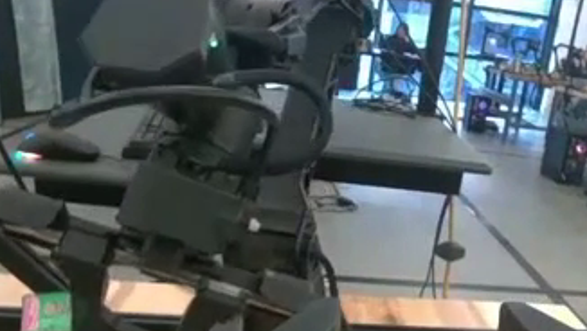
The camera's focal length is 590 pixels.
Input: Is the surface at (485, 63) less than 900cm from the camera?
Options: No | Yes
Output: Yes
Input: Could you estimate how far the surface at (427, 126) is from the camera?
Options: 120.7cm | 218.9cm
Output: 120.7cm
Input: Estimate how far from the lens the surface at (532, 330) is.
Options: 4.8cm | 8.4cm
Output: 8.4cm
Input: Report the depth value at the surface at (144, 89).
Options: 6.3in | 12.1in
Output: 12.1in
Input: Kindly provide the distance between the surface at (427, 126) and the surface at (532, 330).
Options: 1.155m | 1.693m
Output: 1.155m
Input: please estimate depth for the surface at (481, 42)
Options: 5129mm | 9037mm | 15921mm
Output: 5129mm
